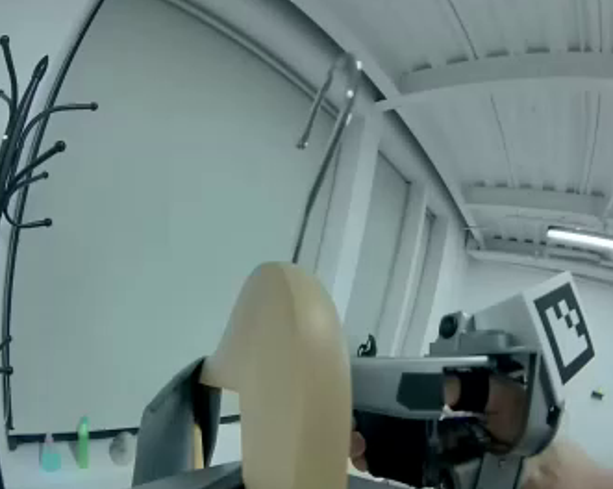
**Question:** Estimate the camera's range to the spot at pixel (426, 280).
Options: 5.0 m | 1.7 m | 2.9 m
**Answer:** 2.9 m

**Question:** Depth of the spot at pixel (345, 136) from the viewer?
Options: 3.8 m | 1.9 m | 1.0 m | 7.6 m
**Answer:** 1.9 m

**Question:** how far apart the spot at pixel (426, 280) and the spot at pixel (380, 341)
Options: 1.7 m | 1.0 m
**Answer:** 1.0 m

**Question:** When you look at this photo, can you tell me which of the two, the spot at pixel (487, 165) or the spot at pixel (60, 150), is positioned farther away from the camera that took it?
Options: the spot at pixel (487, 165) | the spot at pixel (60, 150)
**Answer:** the spot at pixel (487, 165)

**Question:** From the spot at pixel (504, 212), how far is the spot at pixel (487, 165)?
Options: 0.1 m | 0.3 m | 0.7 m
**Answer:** 0.7 m

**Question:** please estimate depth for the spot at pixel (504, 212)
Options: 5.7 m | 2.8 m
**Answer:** 2.8 m

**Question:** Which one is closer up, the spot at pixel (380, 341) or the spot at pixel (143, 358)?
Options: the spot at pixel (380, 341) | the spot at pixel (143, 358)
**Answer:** the spot at pixel (143, 358)

